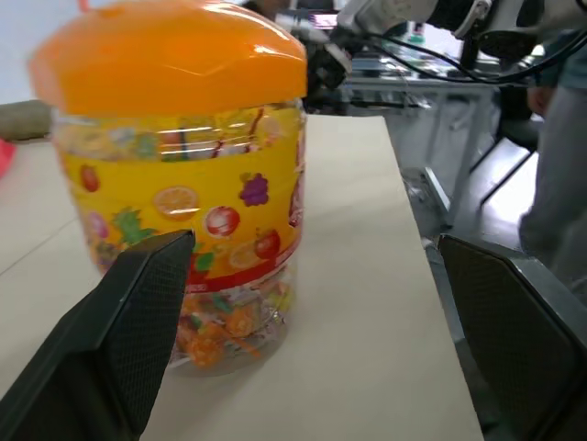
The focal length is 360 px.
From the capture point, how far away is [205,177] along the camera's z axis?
131 millimetres

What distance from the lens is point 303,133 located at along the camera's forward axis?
0.161 m

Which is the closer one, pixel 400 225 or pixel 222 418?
pixel 222 418

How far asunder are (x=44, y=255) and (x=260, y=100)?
298 mm

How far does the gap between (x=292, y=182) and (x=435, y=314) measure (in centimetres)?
18.1

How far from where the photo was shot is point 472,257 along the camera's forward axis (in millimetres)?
84

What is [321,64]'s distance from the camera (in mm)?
424

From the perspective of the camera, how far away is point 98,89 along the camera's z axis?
11.7cm

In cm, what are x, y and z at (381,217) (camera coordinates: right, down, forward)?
(9.7, -0.5, 40.3)

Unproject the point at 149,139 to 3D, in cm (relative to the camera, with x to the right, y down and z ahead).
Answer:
(-4.9, -2.9, 12.4)

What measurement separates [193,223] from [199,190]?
13mm

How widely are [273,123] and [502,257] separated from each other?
3.73 inches

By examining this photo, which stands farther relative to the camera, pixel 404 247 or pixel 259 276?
pixel 404 247

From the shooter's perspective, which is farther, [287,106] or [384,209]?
[384,209]

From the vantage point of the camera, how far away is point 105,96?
11.8 cm

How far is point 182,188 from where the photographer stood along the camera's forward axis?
13.1 cm

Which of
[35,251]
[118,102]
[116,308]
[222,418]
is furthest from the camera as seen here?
[35,251]

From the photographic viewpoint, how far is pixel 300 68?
0.476ft

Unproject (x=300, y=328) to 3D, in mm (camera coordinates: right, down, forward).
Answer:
(5, 75, 255)

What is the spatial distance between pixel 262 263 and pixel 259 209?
2.6cm

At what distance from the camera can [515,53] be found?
1.171ft

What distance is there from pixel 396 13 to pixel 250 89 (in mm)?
338

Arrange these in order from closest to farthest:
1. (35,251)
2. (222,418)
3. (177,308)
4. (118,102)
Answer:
1. (177,308)
2. (118,102)
3. (222,418)
4. (35,251)
